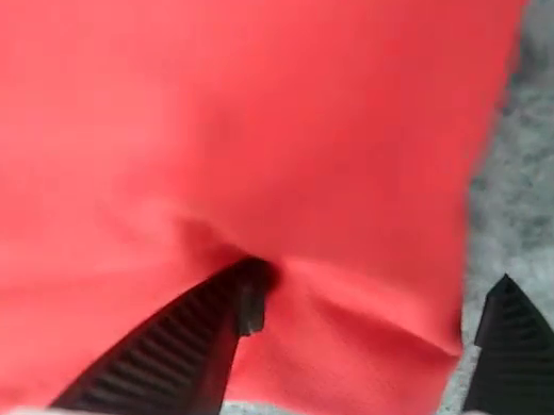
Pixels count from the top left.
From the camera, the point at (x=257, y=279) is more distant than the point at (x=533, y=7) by 3.6 cm.
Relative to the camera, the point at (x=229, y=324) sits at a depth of 11.1 cm.
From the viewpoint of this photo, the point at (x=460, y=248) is 11.6 cm away.
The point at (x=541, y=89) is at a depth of 9.4 cm.
